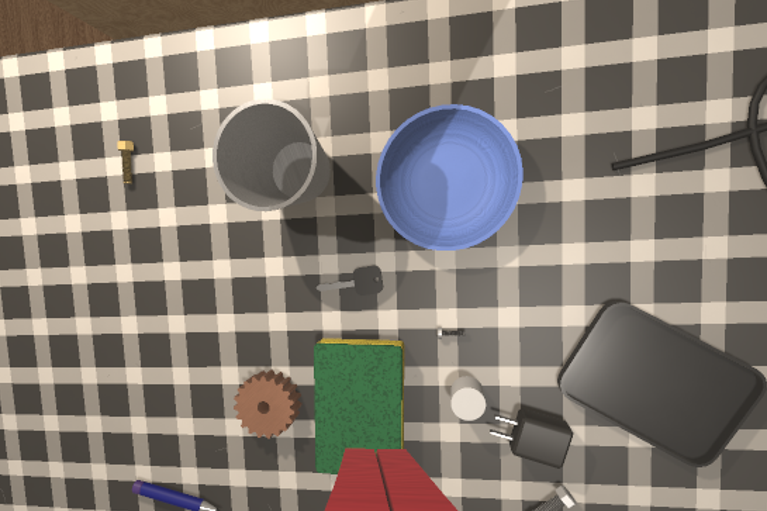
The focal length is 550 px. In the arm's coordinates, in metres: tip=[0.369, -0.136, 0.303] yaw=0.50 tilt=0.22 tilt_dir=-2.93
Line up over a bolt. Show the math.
Bolt: at (449, 332)
Going straight down, the gripper lands at: (428, 301)
Gap right in the picture ~ 0.017 m
Gap up in the picture ~ -0.023 m
Picture right, in the arm's axes = (cos(yaw), sin(yaw)) = (cos(0.50), sin(0.50)) = (0.878, 0.479)
Picture up, in the arm's axes = (-sin(yaw), cos(yaw)) = (-0.479, 0.878)
Move = gap right * picture right + gap up * picture up = 0.017 * (0.878, 0.479) + (-0.023) * (-0.479, 0.878) = (0.026, -0.012) m
New position = tip + move = (0.369, -0.136) + (0.026, -0.012) = (0.395, -0.148) m
Length of the move = sqrt(0.026**2 + (-0.012)**2) = 0.029 m
Already lined up (within 0.02 m)? 0.029 >= 0.02, so no
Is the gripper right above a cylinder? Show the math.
Cylinder: at (467, 399)
Going straight down, the gripper lands at: (428, 301)
Gap right in the picture ~ 0.032 m
Gap up in the picture ~ -0.067 m
Picture right, in the arm's axes = (cos(yaw), sin(yaw)) = (cos(0.50), sin(0.50)) = (0.878, 0.479)
Picture up, in the arm's axes = (-sin(yaw), cos(yaw)) = (-0.479, 0.878)
Move = gap right * picture right + gap up * picture up = 0.032 * (0.878, 0.479) + (-0.067) * (-0.479, 0.878) = (0.060, -0.043) m
New position = tip + move = (0.369, -0.136) + (0.060, -0.043) = (0.429, -0.179) m
Length of the move = sqrt(0.060**2 + (-0.043)**2) = 0.074 m
Lined up (within 0.02 m)? 0.074 >= 0.02, so no
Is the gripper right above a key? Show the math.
Key: at (359, 282)
Going straight down, the gripper lands at: (428, 301)
Gap right in the picture ~ -0.055 m
Gap up in the picture ~ 0.014 m
Picture right, in the arm's axes = (cos(yaw), sin(yaw)) = (cos(0.50), sin(0.50)) = (0.878, 0.479)
Picture up, in the arm's axes = (-sin(yaw), cos(yaw)) = (-0.479, 0.878)
Move = gap right * picture right + gap up * picture up = -0.055 * (0.878, 0.479) + 0.014 * (-0.479, 0.878) = (-0.055, -0.014) m
New position = tip + move = (0.369, -0.136) + (-0.055, -0.014) = (0.314, -0.150) m
Length of the move = sqrt((-0.055)**2 + (-0.014)**2) = 0.057 m
Lined up (within 0.02 m)? 0.057 >= 0.02, so no
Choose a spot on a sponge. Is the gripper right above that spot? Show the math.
Sponge: at (356, 399)
Going straight down, the gripper lands at: (428, 301)
Gap right in the picture ~ -0.052 m
Gap up in the picture ~ -0.076 m
Picture right, in the arm's axes = (cos(yaw), sin(yaw)) = (cos(0.50), sin(0.50)) = (0.878, 0.479)
Picture up, in the arm's axes = (-sin(yaw), cos(yaw)) = (-0.479, 0.878)
Move = gap right * picture right + gap up * picture up = -0.052 * (0.878, 0.479) + (-0.076) * (-0.479, 0.878) = (-0.009, -0.092) m
New position = tip + move = (0.369, -0.136) + (-0.009, -0.092) = (0.360, -0.228) m
Length of the move = sqrt((-0.009)**2 + (-0.092)**2) = 0.092 m
Lined up (within 0.02 m)? 0.092 >= 0.02, so no
